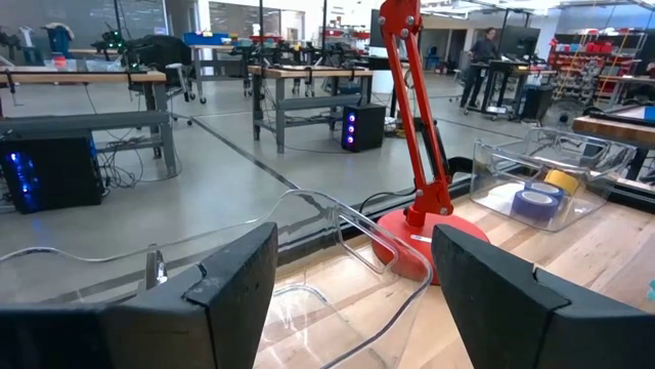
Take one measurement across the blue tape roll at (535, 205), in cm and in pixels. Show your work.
Real size ~ 4.6 cm
Opposite edges: (531, 218), (539, 192)
Apparent size = sqrt((539 - 531)**2 + (218 - 192)**2) = 27 px
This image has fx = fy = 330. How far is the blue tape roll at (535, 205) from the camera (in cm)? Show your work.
Depth = focal length * real size / apparent size = 330 * 4.6 / 27 = 56.2 cm
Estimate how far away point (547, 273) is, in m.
0.072
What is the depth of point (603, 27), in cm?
394.4
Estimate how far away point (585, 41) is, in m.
4.027
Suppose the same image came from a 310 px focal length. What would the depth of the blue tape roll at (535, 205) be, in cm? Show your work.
Depth = focal length * real size / apparent size = 310 * 4.6 / 27 = 52.8 cm
